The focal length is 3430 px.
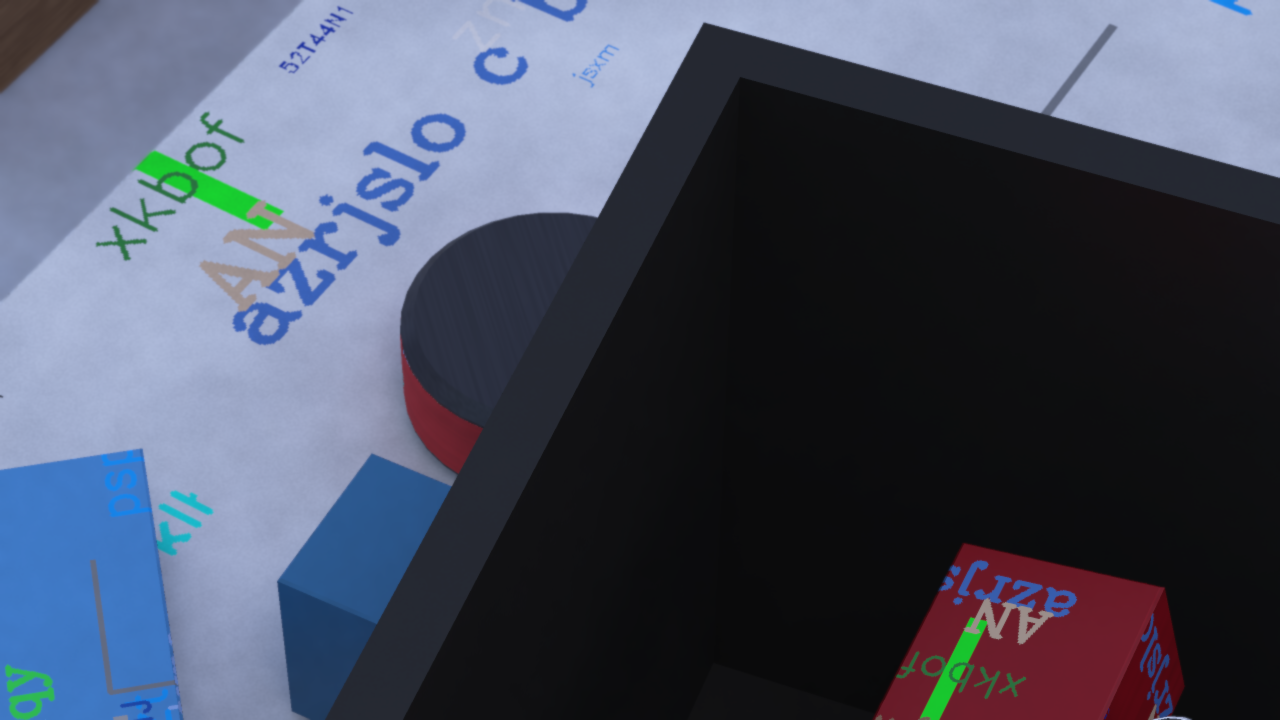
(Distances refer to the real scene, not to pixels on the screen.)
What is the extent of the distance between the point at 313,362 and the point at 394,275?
0.133 feet

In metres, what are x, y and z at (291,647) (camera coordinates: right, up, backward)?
(-0.090, -0.074, -0.885)

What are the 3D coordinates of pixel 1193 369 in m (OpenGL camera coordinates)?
(0.124, -0.002, -0.768)

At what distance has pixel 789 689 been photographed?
35.90 inches

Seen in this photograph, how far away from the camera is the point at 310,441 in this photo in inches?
38.21

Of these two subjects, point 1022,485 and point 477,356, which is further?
point 477,356

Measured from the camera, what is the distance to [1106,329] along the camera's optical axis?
2.523ft

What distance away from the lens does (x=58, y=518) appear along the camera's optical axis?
35.47 inches

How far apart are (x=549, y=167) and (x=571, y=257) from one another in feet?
0.258

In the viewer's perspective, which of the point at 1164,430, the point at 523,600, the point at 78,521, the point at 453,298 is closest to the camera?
the point at 523,600

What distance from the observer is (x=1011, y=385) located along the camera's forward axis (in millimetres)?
794

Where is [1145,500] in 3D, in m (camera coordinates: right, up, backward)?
(0.119, -0.033, -0.806)

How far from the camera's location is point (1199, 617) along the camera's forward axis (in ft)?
2.721

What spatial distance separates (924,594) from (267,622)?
0.606 ft

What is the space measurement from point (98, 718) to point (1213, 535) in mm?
280

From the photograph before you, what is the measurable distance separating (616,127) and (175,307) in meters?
0.149

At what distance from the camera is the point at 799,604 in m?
0.885

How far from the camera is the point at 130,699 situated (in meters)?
0.863

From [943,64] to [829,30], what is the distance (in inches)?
1.51

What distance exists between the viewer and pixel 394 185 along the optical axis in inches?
40.84

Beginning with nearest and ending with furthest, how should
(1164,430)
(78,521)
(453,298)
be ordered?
(1164,430) → (78,521) → (453,298)

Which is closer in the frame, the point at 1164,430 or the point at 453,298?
the point at 1164,430
